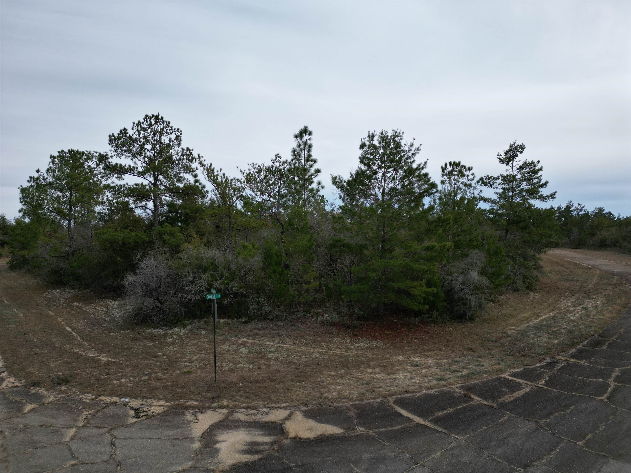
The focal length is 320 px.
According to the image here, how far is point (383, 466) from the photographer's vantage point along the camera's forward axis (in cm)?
476

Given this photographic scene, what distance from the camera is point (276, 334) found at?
1271 cm

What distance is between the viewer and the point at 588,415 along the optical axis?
242 inches

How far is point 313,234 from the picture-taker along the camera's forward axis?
49.6ft

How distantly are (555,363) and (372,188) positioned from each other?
841 cm

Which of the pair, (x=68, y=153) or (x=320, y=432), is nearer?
(x=320, y=432)

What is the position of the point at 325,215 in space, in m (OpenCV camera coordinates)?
(0.62, -1.34, 20.17)

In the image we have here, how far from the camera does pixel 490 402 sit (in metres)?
6.80

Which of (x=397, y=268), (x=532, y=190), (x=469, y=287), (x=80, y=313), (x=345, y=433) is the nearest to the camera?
(x=345, y=433)

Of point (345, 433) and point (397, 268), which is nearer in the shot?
point (345, 433)

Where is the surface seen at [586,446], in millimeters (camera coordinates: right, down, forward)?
(4423, 3430, 5168)

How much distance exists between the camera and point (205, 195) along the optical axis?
19.4 metres

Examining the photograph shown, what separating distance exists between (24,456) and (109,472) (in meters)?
1.49

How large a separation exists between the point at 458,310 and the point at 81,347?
15355 millimetres

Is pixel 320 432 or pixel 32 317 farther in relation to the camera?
pixel 32 317

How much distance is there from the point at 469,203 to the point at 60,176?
97.0 feet

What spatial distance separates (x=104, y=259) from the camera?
20312 mm

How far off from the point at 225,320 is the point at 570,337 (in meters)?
13.9

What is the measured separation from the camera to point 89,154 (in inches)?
958

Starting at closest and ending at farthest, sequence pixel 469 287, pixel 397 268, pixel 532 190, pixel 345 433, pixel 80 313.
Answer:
pixel 345 433, pixel 397 268, pixel 469 287, pixel 80 313, pixel 532 190

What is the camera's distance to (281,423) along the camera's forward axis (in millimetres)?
5992

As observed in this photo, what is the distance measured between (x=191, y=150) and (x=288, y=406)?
57.0 feet

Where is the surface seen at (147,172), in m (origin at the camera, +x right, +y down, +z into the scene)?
(-9.81, -3.73, 18.48)
